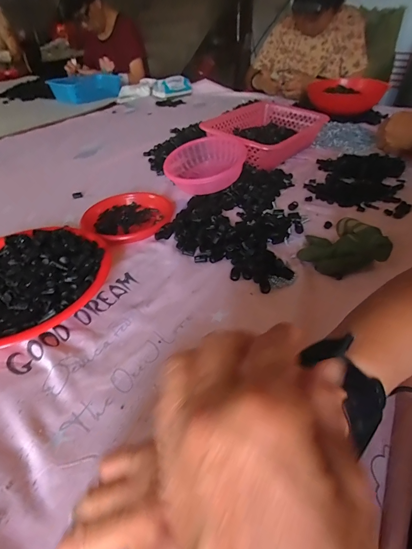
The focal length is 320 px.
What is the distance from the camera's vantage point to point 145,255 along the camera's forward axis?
51.4 centimetres

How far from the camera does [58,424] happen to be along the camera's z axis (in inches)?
12.33

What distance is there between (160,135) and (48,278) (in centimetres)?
62.2

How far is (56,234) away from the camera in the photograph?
502 millimetres

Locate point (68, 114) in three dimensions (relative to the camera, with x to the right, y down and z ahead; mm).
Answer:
(-506, -587, 1170)

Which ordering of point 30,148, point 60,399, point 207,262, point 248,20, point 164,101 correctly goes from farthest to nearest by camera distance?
point 248,20 → point 164,101 → point 30,148 → point 207,262 → point 60,399

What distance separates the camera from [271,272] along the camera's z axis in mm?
467

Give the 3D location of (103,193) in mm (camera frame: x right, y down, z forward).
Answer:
(-224, -176, 693)

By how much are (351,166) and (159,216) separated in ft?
1.457

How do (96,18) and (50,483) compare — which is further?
(96,18)

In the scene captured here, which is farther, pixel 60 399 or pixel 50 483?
pixel 60 399

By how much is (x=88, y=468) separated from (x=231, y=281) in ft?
0.921

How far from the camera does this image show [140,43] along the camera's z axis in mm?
1453

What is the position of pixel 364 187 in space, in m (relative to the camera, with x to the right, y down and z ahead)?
(0.329, -0.180, 0.659)

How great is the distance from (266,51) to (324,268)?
3.973 feet

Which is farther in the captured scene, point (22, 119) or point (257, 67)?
point (257, 67)

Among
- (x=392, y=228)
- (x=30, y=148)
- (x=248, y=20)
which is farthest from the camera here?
(x=248, y=20)

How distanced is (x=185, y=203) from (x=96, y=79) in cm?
113.5

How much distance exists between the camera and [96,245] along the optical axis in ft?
1.577

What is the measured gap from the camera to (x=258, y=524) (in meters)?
0.103

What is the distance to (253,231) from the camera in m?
0.540

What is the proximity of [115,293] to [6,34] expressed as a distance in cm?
211.1

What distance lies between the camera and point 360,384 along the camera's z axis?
212mm
